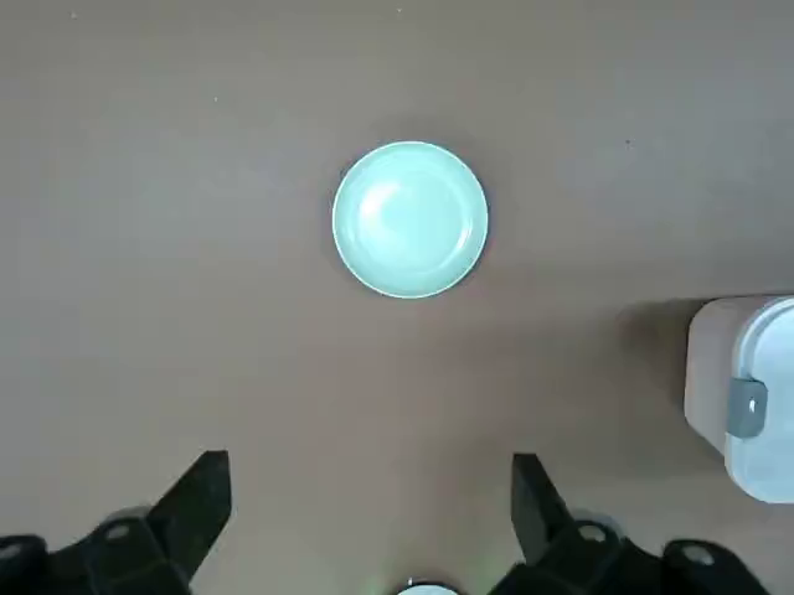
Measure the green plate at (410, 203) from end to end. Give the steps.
Physical size ≈ 20.0 cm
Edge pixels: (410, 141), (410, 298)
Apparent size = 298 - 141 = 157 px
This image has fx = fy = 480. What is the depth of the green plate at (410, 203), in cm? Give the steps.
Depth = focal length × physical size / apparent size = 480 × 20.0 / 157 = 61.1 cm
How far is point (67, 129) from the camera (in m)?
0.63
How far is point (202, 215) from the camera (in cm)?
64.4
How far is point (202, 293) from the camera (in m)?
0.66
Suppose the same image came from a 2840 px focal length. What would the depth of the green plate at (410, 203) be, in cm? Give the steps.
Depth = focal length × physical size / apparent size = 2840 × 20.0 / 157 = 361.8 cm
